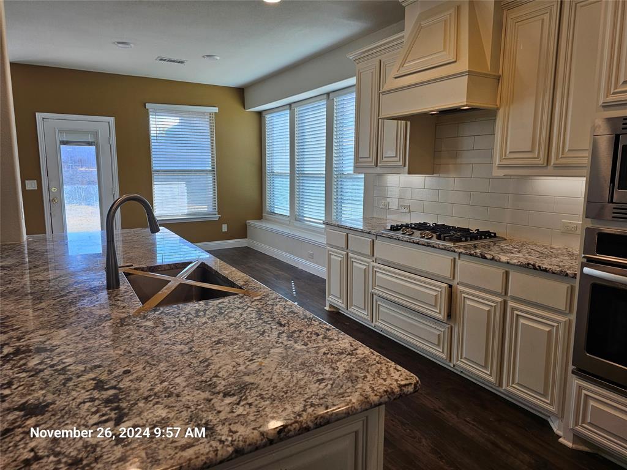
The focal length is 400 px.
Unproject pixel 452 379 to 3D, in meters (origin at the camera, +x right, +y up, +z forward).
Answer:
(0.94, -0.97, 2.71)

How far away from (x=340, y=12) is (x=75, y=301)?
3.17 metres

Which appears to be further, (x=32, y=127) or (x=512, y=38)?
(x=32, y=127)

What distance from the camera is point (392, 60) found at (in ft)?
11.0

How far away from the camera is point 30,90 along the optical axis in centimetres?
529

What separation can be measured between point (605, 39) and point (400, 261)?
5.72ft

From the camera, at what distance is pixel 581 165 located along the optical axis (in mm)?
2203

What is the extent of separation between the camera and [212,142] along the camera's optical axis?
265 inches

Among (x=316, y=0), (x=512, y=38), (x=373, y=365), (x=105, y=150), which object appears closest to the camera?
(x=373, y=365)

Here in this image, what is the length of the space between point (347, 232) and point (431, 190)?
0.83 metres

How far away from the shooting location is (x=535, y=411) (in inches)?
90.2

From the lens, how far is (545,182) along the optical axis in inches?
105

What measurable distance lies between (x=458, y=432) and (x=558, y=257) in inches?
44.2

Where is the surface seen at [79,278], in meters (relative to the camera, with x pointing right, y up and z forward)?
(-1.02, -0.19, 1.77)

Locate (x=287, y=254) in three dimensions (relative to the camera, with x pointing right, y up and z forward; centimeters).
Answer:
(-39, -30, 605)

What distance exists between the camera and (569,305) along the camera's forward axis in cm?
201

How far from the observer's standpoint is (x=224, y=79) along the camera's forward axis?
20.3ft

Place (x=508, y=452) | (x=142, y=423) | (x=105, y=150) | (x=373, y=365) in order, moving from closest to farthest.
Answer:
1. (x=142, y=423)
2. (x=373, y=365)
3. (x=508, y=452)
4. (x=105, y=150)

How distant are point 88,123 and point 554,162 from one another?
5789 mm

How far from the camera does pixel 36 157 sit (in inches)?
214

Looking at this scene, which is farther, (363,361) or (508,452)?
(508,452)

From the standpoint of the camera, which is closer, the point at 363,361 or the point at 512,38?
the point at 363,361

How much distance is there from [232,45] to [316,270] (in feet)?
9.48
